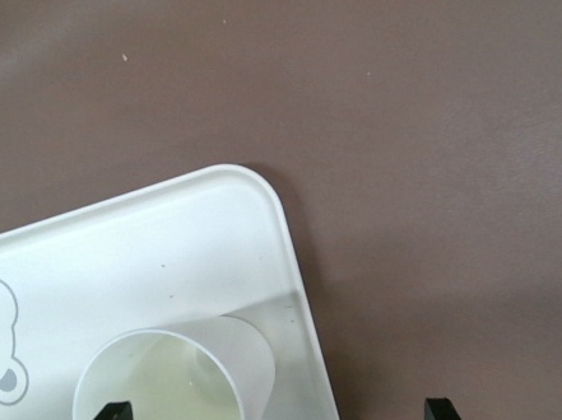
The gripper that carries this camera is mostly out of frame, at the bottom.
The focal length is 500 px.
The along-axis distance from the fingertips to the cup near column 196, row 379 works out to 11.6 centimetres.
Centering the tool tip on the tray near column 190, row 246 calls for a sideways translation of 5.7 centimetres left.
The approach depth from the fingertips to the tray is about 12.4 centimetres.
The sideways correction needed to align the end effector with the cup near column 196, row 379 is 5.4 centimetres left.
